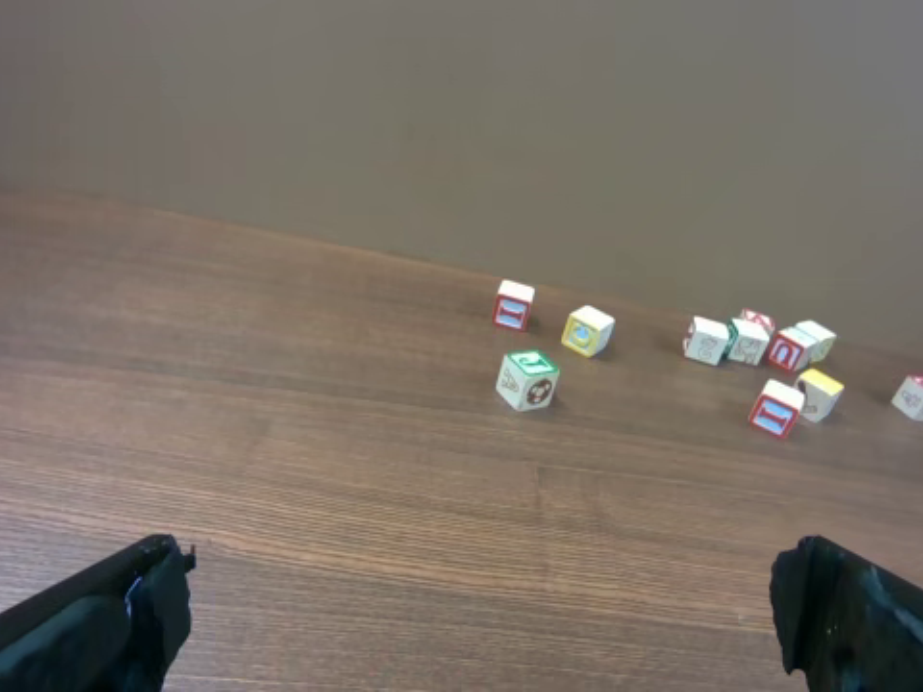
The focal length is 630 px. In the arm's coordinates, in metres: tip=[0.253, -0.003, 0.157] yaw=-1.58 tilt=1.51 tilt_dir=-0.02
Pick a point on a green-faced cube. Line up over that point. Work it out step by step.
Green-faced cube: at (529, 377)
Where the gripper would land: below the picture
Gap right in the picture: about 0.058 m
Gap up in the picture: about 0.290 m
Picture right, in the arm's axes = (cos(yaw), sin(yaw)) = (cos(-1.58), sin(-1.58)) = (-0.009, -1.000)
Picture up, in the arm's axes = (-sin(yaw), cos(yaw)) = (1.000, -0.009)
Move = gap right * picture right + gap up * picture up = 0.058 * (-0.009, -1.000) + 0.290 * (1.000, -0.009) = (0.289, -0.061) m
Goal = tip + move = (0.253, -0.003) + (0.289, -0.061) = (0.542, -0.064) m
Length of the move = sqrt(0.289^2 + (-0.061)^2) = 0.295 m
Lined up to begin with (within 0.02 m)? 0.295 >= 0.02, so no
